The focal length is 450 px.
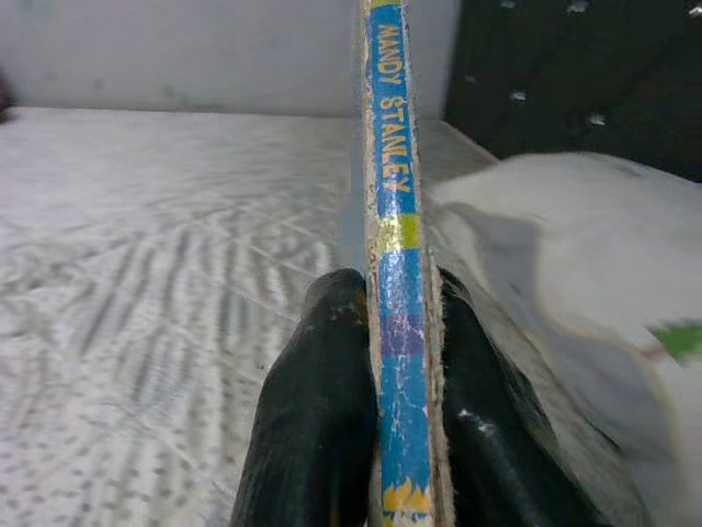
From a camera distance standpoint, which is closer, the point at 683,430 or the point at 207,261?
the point at 683,430

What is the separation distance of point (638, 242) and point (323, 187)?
1.910 ft

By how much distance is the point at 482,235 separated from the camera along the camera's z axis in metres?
0.618

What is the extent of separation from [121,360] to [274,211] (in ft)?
1.295

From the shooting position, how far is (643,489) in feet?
1.189

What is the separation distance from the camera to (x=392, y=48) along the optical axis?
9.1 cm

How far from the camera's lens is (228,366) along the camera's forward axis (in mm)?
462

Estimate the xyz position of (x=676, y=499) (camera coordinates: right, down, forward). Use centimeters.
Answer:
(23.9, 17.5, 33.2)

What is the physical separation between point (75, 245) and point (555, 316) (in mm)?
648

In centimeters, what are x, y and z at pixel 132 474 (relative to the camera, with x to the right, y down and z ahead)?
(-17.8, 16.9, 35.4)

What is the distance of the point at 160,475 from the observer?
35.5 cm

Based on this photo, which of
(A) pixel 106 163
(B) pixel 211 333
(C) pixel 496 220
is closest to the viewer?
(B) pixel 211 333

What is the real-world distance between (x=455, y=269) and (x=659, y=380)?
32.9 cm

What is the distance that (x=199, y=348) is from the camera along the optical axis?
0.480 m

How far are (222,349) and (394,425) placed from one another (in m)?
0.453

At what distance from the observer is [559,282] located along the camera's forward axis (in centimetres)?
47.6

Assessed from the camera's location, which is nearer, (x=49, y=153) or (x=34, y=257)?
(x=34, y=257)

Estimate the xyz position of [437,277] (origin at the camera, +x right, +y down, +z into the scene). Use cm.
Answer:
(1.3, 0.2, 7.1)

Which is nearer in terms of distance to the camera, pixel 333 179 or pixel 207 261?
pixel 207 261

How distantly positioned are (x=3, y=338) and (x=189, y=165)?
549mm

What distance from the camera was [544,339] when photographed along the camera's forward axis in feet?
1.601

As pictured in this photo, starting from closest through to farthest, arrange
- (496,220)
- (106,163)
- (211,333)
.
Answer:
(211,333)
(496,220)
(106,163)

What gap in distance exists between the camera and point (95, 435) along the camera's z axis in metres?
0.382
